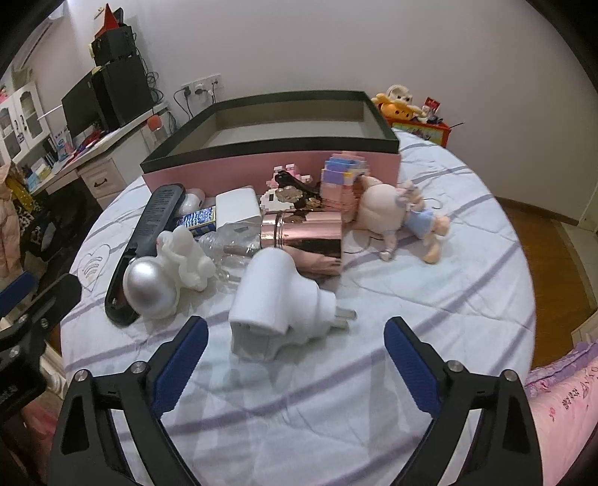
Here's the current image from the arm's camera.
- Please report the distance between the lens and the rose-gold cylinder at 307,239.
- Approximately 14.2 cm.
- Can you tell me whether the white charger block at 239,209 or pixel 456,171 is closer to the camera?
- Looks like the white charger block at 239,209.
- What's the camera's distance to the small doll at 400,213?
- Depth: 15.7 cm.
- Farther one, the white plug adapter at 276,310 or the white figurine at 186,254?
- The white figurine sits farther back.
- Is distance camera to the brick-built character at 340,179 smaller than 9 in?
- Yes
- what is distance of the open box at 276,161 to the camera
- I'd estimate 20.0 cm.
